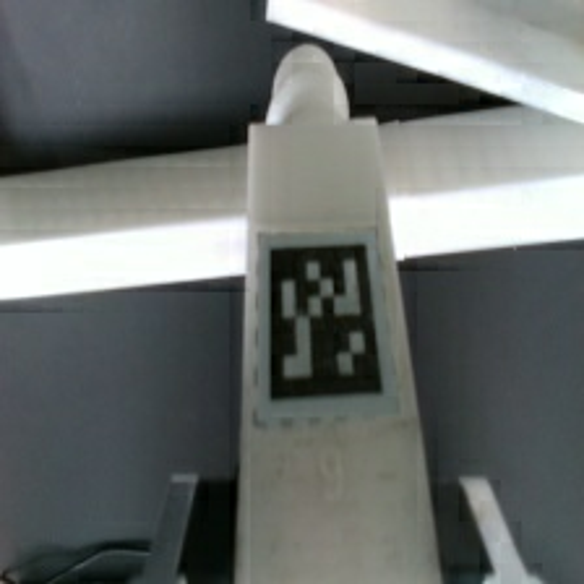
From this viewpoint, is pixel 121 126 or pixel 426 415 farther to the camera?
pixel 426 415

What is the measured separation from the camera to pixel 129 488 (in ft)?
1.151

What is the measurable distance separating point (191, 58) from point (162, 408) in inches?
6.47

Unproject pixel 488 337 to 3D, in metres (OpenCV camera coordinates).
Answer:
(0.119, 0.017, 0.256)

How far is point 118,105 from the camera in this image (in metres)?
0.195

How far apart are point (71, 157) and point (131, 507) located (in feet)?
0.712

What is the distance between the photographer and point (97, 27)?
17.9cm

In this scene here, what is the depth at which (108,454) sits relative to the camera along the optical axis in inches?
12.92

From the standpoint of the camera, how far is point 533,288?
23.7 cm

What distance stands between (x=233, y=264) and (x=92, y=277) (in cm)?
6.8

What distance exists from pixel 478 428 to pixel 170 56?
247 millimetres

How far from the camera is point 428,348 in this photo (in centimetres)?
26.2

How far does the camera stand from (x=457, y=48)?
14.4 centimetres

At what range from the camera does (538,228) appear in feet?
0.578

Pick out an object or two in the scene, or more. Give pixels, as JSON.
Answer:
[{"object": "held leg", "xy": [324, 288]}]

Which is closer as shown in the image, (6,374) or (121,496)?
(6,374)

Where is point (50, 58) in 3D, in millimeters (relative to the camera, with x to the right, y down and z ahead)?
(-110, -58, 186)

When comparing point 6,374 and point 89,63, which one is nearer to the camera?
point 89,63
